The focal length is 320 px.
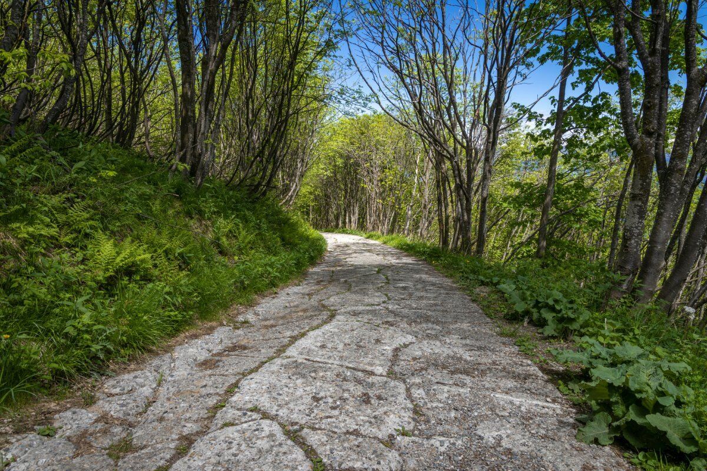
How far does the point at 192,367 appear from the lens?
96.1 inches

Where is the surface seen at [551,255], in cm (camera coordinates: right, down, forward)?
(609, 63, 995)

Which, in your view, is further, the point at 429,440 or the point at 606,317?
the point at 606,317

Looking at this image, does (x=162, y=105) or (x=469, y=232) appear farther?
(x=162, y=105)

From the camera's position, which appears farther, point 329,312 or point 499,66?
point 499,66

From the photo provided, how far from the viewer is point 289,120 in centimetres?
1009

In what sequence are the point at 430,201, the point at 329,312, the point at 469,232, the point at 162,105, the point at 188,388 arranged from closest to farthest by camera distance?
the point at 188,388 → the point at 329,312 → the point at 469,232 → the point at 162,105 → the point at 430,201

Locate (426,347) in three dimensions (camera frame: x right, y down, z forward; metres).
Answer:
(0.64, 0.99, 2.84)

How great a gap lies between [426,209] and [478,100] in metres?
10.3

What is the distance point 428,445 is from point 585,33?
9.09m

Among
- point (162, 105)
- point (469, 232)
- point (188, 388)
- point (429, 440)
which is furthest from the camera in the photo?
point (162, 105)

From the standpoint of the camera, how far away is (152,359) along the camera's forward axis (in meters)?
2.45

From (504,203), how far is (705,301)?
488cm

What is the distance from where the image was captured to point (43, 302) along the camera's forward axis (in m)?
2.26

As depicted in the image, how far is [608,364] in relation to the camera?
2.11 metres

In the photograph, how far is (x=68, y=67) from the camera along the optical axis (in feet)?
9.01

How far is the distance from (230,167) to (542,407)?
37.0ft

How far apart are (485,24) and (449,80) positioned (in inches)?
52.5

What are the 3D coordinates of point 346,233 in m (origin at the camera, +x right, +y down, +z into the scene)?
(-0.54, -0.17, 25.94)

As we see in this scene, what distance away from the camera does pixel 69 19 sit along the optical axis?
13.2ft

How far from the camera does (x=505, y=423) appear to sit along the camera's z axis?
5.97 ft

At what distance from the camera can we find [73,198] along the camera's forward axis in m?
3.33

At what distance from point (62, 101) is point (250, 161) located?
3.84m
